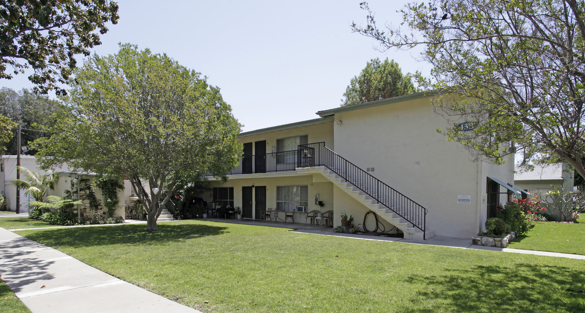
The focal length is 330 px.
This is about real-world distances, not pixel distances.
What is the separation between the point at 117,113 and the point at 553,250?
14077 mm

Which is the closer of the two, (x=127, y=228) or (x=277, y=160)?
(x=127, y=228)

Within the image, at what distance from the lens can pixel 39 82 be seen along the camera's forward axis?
7.96 metres

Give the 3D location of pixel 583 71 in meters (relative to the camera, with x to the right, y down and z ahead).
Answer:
(5.69, -1.66, 6.41)

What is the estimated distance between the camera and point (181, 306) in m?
4.52

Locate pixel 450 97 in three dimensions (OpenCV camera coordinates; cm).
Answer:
(492, -184, 1019)

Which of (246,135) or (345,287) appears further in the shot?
(246,135)

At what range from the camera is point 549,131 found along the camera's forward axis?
6844 millimetres

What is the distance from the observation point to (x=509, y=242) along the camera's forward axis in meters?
10.2

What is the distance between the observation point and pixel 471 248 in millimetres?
9180

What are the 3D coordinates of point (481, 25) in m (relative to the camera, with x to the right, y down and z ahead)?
(3.92, -2.72, 6.81)

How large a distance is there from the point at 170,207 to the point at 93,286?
14.6 m

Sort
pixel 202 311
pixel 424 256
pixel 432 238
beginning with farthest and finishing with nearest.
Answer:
1. pixel 432 238
2. pixel 424 256
3. pixel 202 311

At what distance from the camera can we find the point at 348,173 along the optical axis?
14008mm

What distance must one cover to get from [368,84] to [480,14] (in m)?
23.6

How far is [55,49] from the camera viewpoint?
25.9 ft

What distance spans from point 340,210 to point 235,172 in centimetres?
738

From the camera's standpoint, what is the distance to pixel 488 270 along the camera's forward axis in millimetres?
6492

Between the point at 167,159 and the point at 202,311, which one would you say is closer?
the point at 202,311

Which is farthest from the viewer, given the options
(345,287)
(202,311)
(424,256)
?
(424,256)

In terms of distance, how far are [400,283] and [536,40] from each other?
5775 millimetres

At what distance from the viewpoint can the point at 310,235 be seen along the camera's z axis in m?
11.7

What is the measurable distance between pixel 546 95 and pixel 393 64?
24157 millimetres
